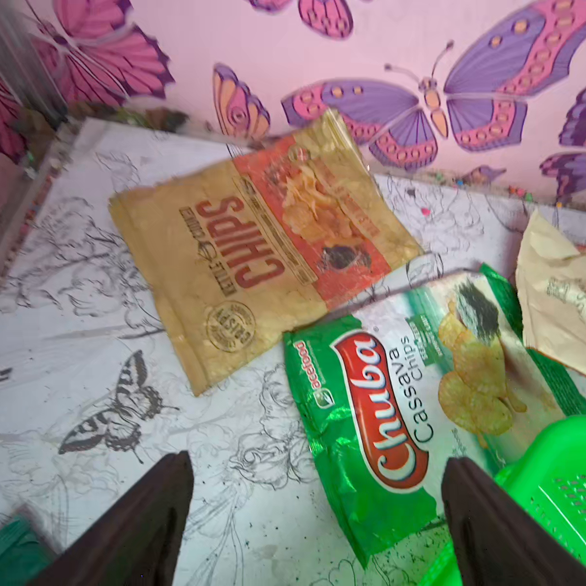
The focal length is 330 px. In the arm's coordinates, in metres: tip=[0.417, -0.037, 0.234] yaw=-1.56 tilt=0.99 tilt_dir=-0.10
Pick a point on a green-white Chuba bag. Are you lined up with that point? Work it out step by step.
Green-white Chuba bag: pixel (404, 396)
Spot straight below the gripper: (278, 479)
Offset right in the image ≈ 0.118 m
Offset up in the image ≈ 0.067 m
Image right, in the arm's axes = (cos(yaw), sin(yaw)) = (cos(-1.56), sin(-1.56)) = (0.011, -1.000)
Image up, in the arm's axes = (-sin(yaw), cos(yaw)) = (1.000, 0.011)
Move = offset right × image right + offset up × image up = 0.118 × (0.011, -1.000) + 0.067 × (1.000, 0.011) = (0.068, -0.117) m
Goal = tip + move = (0.417, -0.037) + (0.068, -0.117) = (0.485, -0.154) m
Distance to move = √(0.068² + (-0.117)²) = 0.135 m
Lined up (within 0.02 m)? 0.135 ≥ 0.02, so no
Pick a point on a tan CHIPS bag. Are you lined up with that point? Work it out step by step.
Tan CHIPS bag: pixel (261, 239)
Spot straight below the gripper: (278, 479)
Offset right in the image ≈ -0.032 m
Offset up in the image ≈ 0.212 m
Image right, in the arm's axes = (cos(yaw), sin(yaw)) = (cos(-1.56), sin(-1.56)) = (0.011, -1.000)
Image up, in the arm's axes = (-sin(yaw), cos(yaw)) = (1.000, 0.011)
Move = offset right × image right + offset up × image up = -0.032 × (0.011, -1.000) + 0.212 × (1.000, 0.011) = (0.212, 0.034) m
Goal = tip + move = (0.417, -0.037) + (0.212, 0.034) = (0.629, -0.003) m
Distance to move = √(0.212² + 0.034²) = 0.215 m
Lined up (within 0.02 m)? 0.215 ≥ 0.02, so no
